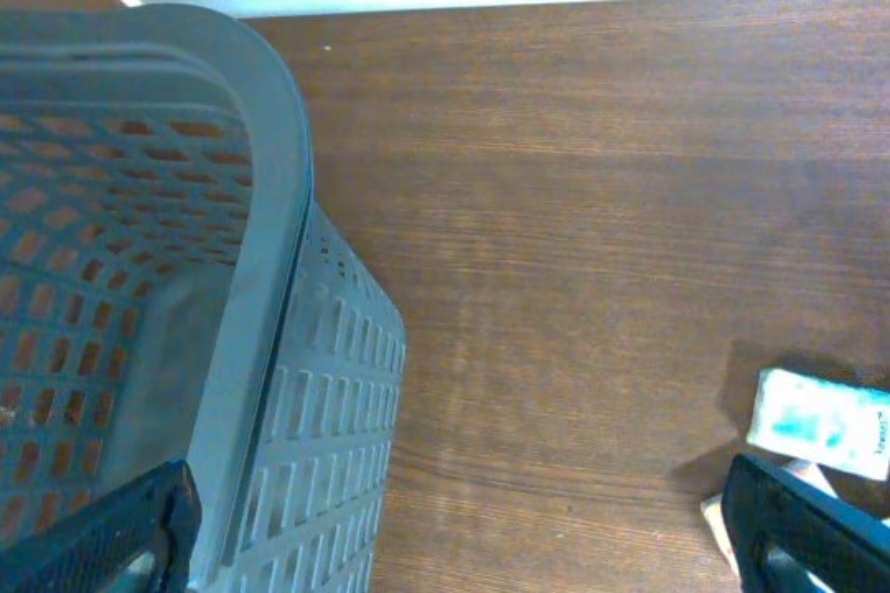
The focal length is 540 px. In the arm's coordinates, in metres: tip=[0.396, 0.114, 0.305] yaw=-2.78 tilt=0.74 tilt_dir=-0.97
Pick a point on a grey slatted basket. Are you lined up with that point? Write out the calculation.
Grey slatted basket: at (168, 318)
Going straight down, the gripper lands at: (552, 450)
Offset right in the image ≈ -0.317 m
Offset up in the image ≈ 0.102 m
Image right, in the arm's axes = (cos(yaw), sin(yaw)) = (cos(-2.78), sin(-2.78)) = (-0.935, -0.354)
Image up, in the arm's axes = (-sin(yaw), cos(yaw)) = (0.354, -0.935)
Move = offset right × image right + offset up × image up = -0.317 × (-0.935, -0.354) + 0.102 × (0.354, -0.935) = (0.333, 0.017) m
Target = tip + move = (0.396, 0.114) + (0.333, 0.017) = (0.729, 0.131) m
Length of the move = √(0.333² + 0.017²) = 0.333 m
Lined up (within 0.02 m)? 0.333 ≥ 0.02, so no
